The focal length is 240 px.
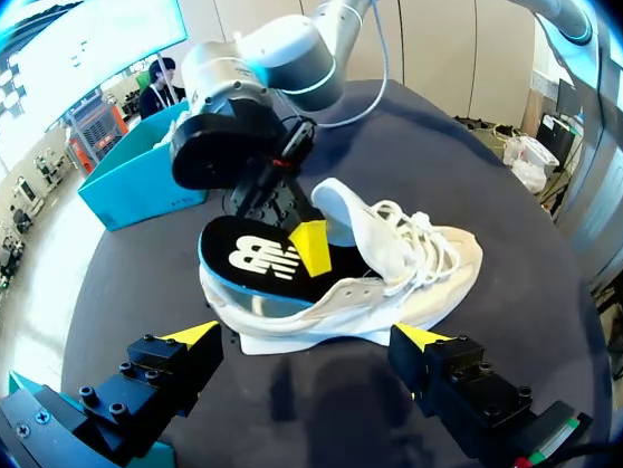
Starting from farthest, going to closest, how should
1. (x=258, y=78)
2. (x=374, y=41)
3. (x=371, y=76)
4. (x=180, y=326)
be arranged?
(x=371, y=76), (x=374, y=41), (x=180, y=326), (x=258, y=78)

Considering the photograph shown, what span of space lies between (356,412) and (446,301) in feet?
0.450

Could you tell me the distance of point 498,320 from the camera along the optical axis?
20.2cm

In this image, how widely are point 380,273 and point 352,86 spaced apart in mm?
867

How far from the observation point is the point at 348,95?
0.698 meters

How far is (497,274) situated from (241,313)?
0.308 metres

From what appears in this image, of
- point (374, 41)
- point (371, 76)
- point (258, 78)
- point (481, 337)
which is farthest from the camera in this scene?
point (371, 76)

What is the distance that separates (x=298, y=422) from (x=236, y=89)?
343 mm

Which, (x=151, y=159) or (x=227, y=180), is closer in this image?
(x=227, y=180)

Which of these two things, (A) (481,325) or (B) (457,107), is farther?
(B) (457,107)

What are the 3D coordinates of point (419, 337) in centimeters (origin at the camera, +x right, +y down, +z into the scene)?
(4.3, 4.1, 8.1)

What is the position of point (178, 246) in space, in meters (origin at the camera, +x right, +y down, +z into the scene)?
(-0.224, 0.020, 0.352)

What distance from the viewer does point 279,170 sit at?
189 mm

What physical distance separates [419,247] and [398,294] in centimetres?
4.3

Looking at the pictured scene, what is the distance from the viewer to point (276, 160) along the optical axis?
0.189m

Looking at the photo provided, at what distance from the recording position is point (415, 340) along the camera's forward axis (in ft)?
0.262

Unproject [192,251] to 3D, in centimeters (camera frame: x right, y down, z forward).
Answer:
(-18.7, 2.8, 33.9)

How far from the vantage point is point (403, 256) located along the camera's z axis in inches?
6.48

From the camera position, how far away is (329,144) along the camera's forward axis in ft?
1.579

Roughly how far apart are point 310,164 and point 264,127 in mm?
256

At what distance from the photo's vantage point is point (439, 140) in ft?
1.486

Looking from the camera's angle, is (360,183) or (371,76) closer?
(360,183)

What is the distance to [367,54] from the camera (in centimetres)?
158.1
